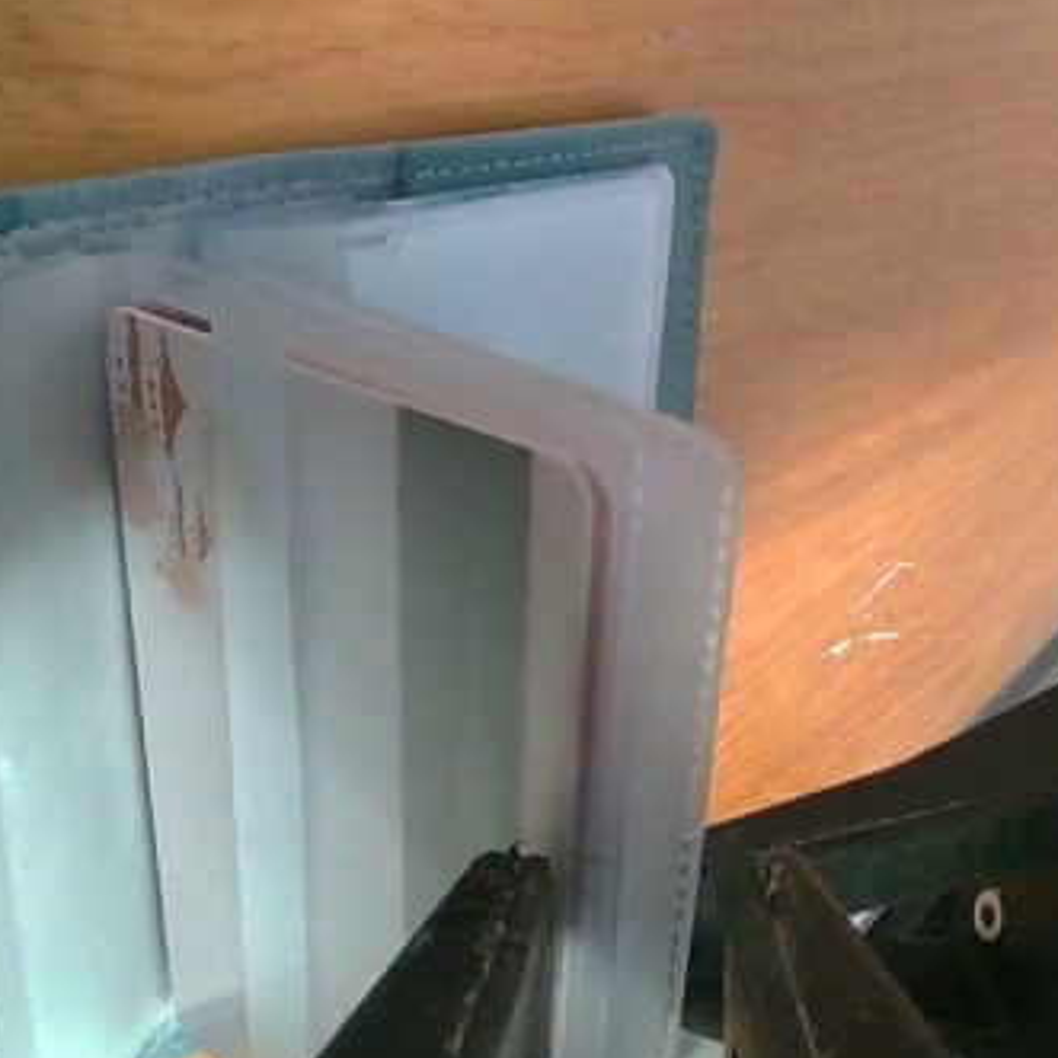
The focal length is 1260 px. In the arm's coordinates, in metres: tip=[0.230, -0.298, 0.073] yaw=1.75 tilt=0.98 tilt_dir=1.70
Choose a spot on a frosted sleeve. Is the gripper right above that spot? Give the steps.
Frosted sleeve: at (660, 647)
Where the gripper would land: (622, 909)
Error right in the image ≈ 0.002 m
Error up in the image ≈ 0.025 m
Image right, in the arm's axes = (cos(yaw), sin(yaw)) = (cos(1.75), sin(1.75)) = (-0.178, 0.984)
Image up, in the arm's axes = (-sin(yaw), cos(yaw)) = (-0.984, -0.178)
Move = error right · image right + error up · image up = 0.002 · (-0.178, 0.984) + 0.025 · (-0.984, -0.178) = (-0.025, -0.002) m
Goal = tip + move = (0.230, -0.298) + (-0.025, -0.002) = (0.205, -0.300) m
Distance to move = √((-0.025)² + (-0.002)²) = 0.025 m
Lined up (within 0.02 m)? 0.025 ≥ 0.02, so no
